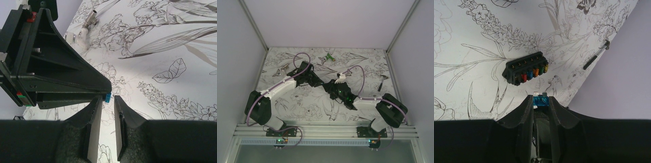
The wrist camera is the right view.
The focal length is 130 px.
Find the distance between the surface at (x=590, y=99) and the fuse box at (x=525, y=68). Reply in plain English.

The distance from the surface at (x=590, y=99) to the fuse box at (x=525, y=68) is 54.9 cm.

How far from the camera would you say the fuse box at (x=525, y=68) is? Reply in plain English.

By my estimate, the fuse box at (x=525, y=68) is 27.5 cm from the camera.

Would you say the surface at (x=489, y=53) is behind the small blue fuse at (x=541, y=100), depth-wise, from the camera's view? Reply YES or NO.

YES

